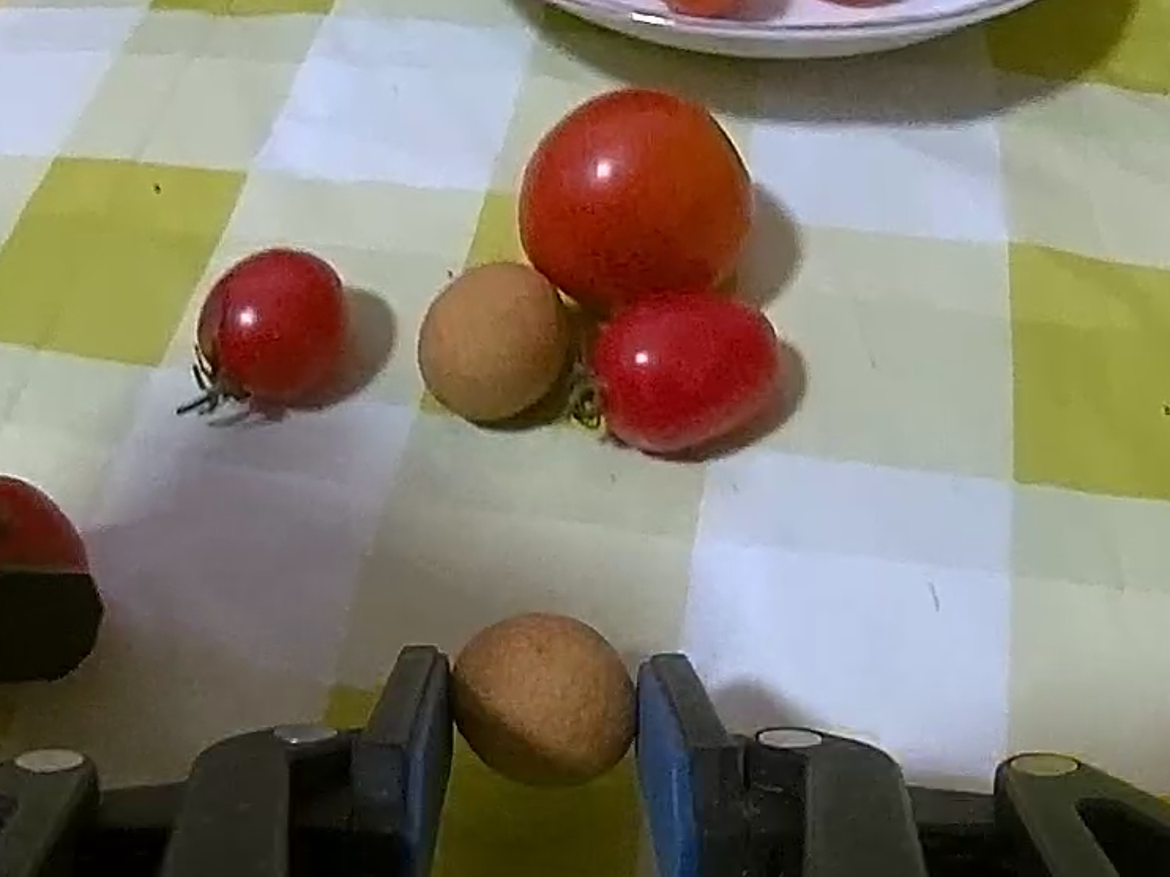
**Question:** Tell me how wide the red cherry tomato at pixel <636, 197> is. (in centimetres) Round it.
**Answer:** About 4 cm across.

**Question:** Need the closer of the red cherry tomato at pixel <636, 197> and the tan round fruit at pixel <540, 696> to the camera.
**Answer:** The tan round fruit, by the look of it.

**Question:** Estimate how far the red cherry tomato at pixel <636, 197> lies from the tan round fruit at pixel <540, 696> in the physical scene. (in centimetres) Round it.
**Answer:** ~10 cm

